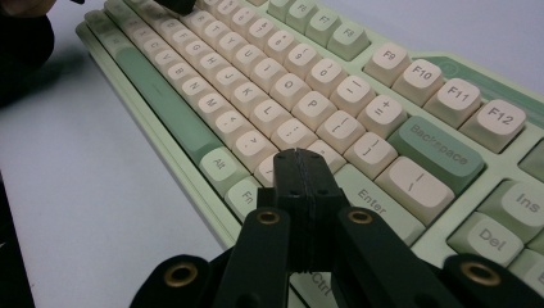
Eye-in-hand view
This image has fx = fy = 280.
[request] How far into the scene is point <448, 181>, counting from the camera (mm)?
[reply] Around 114 mm.
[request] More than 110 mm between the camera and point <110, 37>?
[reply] Yes.
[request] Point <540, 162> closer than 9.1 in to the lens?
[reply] Yes.
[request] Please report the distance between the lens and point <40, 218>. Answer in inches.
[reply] Around 6.7 in.
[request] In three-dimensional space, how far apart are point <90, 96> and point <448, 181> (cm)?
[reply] Around 24.8 cm.
